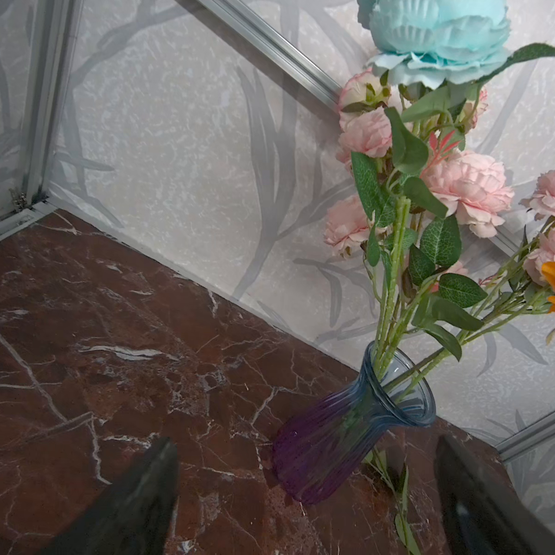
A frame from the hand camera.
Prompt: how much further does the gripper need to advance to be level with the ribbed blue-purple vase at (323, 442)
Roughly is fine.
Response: Around 8 inches to go.

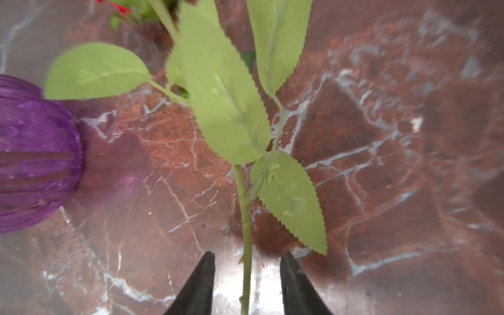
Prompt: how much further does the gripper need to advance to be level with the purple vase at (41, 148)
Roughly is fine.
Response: Around 2 inches to go.

